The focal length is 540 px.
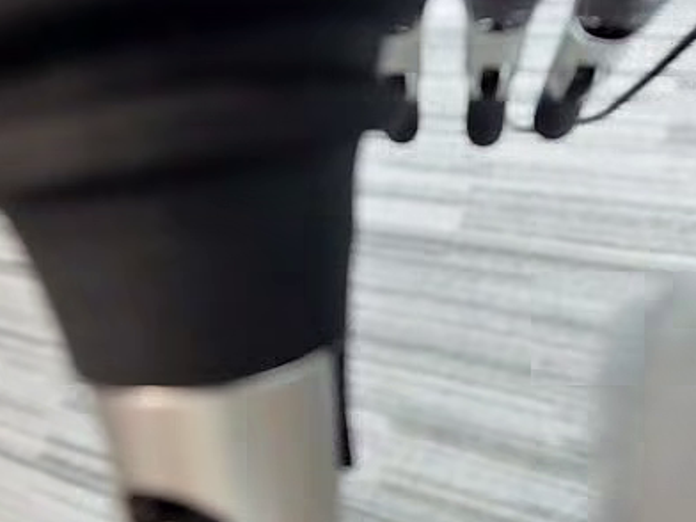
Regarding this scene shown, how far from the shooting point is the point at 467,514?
1.787 ft

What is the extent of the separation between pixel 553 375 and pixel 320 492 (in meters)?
0.55

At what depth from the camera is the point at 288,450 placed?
0.06m

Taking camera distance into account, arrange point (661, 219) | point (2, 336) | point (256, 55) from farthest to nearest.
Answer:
point (2, 336)
point (661, 219)
point (256, 55)

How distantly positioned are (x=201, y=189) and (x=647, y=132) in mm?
682

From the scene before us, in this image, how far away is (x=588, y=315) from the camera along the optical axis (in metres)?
0.56

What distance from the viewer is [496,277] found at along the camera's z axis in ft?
2.04

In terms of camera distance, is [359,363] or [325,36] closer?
[325,36]

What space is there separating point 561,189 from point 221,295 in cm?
64.3

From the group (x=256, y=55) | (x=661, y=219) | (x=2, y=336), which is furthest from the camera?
(x=2, y=336)

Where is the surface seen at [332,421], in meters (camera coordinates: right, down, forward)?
(-0.002, 0.020, 0.067)

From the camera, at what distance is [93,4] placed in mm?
53

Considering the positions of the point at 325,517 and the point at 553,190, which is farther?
the point at 553,190

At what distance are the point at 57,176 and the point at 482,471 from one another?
572 mm

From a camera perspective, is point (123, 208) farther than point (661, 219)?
No

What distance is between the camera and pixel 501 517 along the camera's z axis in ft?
1.74

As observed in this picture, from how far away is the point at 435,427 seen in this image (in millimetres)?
589

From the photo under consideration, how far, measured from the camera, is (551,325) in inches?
22.69

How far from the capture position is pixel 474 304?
62.1 cm

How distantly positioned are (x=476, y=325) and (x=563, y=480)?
0.18 m

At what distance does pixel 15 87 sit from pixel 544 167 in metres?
0.66

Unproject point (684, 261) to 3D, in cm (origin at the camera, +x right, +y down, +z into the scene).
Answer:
(36.2, 0.1, 54.4)

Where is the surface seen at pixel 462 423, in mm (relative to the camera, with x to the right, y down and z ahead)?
(127, 179, 579)
